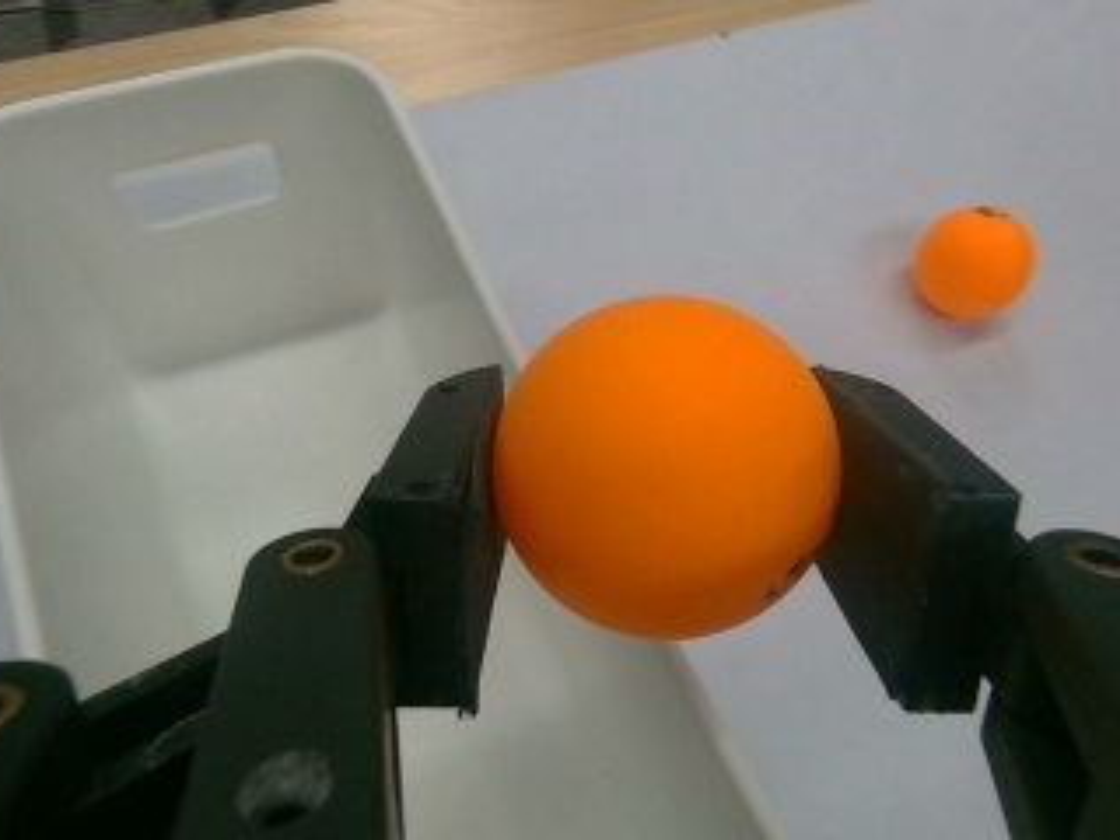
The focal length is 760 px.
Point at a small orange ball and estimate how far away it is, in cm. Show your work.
Location: (978, 253)
Opposite edges: (974, 208), (974, 316)
Apparent size = 316 − 208 = 108 px
True size ≈ 3.9 cm
Distance from the camera = focal length × true size / apparent size = 760 × 3.9 / 108 = 27.4 cm
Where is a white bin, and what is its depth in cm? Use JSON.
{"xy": [218, 295], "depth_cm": 22.9}
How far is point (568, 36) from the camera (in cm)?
37.6
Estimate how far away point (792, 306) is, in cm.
28.8
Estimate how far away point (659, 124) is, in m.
0.33
